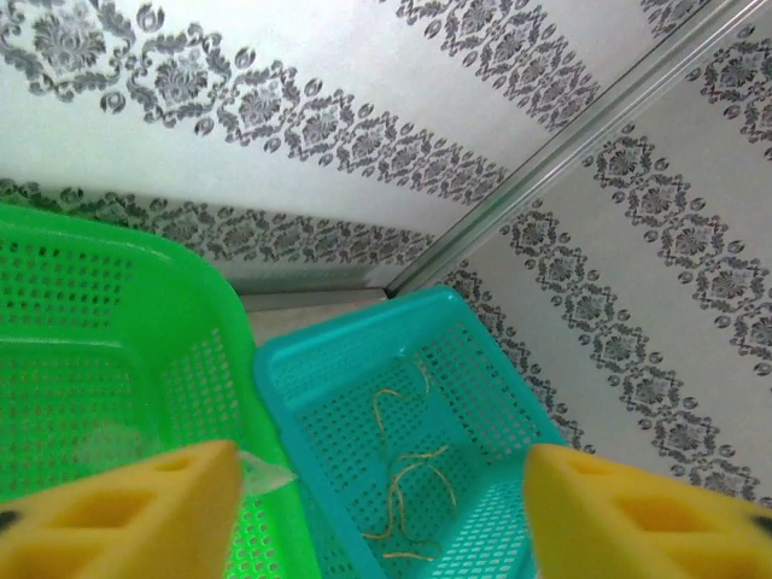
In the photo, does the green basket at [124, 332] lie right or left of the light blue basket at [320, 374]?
left

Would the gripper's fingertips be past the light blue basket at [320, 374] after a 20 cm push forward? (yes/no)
no

